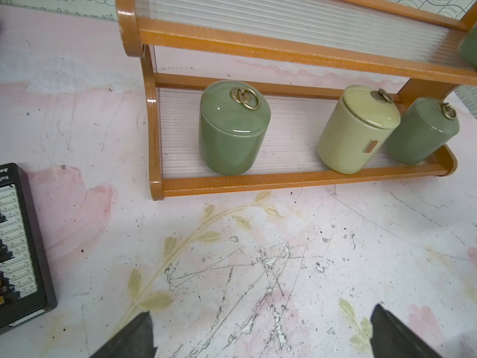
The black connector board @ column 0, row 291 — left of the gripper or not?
Yes
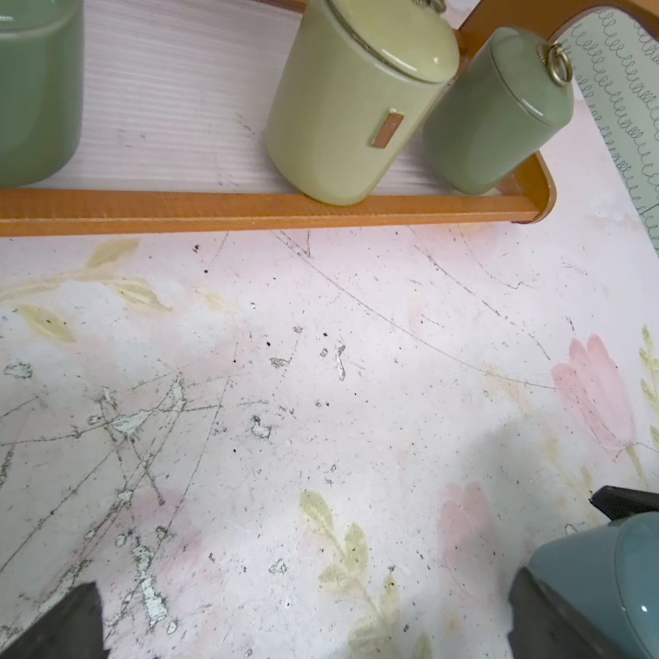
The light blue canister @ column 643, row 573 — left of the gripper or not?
No
